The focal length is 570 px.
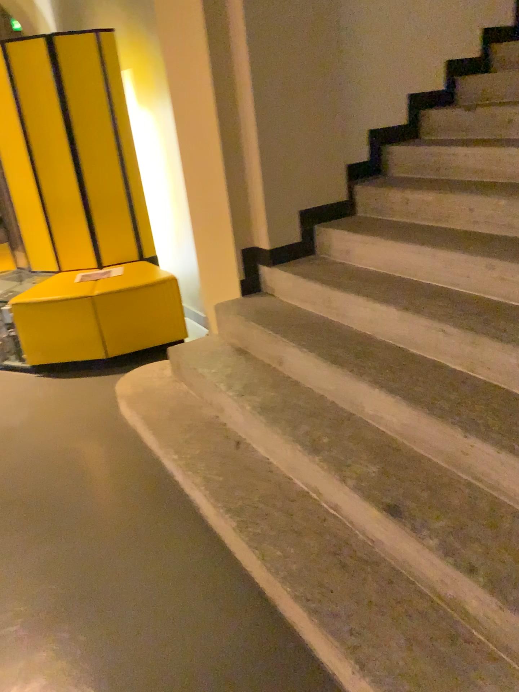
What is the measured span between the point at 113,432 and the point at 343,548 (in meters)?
1.47

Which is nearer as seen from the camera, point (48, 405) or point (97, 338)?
point (48, 405)

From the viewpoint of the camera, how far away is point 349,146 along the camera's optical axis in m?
3.22

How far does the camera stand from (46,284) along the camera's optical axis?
12.3 ft

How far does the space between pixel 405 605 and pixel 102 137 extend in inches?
129

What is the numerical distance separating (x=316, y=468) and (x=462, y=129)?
87.1 inches

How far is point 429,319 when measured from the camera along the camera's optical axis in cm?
212

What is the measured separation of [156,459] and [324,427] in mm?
829

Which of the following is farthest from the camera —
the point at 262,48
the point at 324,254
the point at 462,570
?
the point at 324,254

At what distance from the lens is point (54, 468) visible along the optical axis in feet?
8.47

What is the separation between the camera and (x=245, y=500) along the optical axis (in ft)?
6.55

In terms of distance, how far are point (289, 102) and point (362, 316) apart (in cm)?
119

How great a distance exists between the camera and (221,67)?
9.14 feet

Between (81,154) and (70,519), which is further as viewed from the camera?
(81,154)

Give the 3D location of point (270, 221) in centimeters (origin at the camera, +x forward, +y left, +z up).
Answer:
(297, -6, 60)

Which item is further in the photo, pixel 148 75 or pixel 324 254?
pixel 148 75

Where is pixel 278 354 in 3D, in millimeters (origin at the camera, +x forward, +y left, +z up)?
(2543, -89, -69)

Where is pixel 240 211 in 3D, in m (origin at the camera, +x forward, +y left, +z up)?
(2.99, 0.09, 0.66)

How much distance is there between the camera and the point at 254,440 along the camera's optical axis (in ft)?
7.45

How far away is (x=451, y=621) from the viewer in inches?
56.9

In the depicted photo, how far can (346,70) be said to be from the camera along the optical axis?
3117 mm

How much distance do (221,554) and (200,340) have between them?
128cm

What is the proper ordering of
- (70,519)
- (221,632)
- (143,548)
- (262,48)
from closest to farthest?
1. (221,632)
2. (143,548)
3. (70,519)
4. (262,48)
